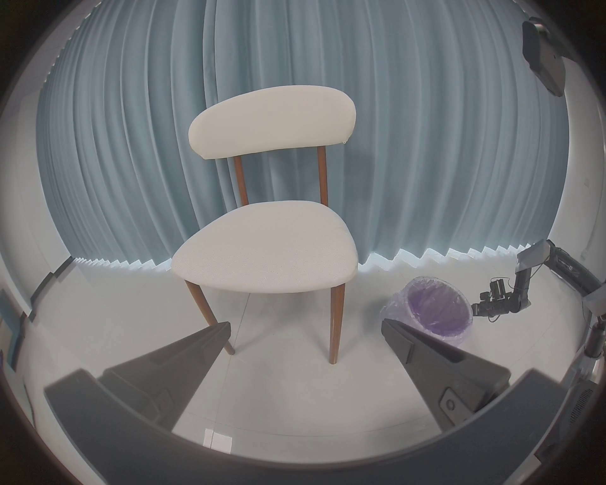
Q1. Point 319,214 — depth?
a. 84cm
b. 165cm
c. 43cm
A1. c

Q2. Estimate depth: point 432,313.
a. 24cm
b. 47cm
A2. b

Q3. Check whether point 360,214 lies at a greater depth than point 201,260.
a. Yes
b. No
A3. a

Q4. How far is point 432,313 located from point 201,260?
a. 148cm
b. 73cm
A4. b

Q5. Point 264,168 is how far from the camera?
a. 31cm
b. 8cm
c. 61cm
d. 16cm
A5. c

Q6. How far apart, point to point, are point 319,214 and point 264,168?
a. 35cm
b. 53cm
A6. a

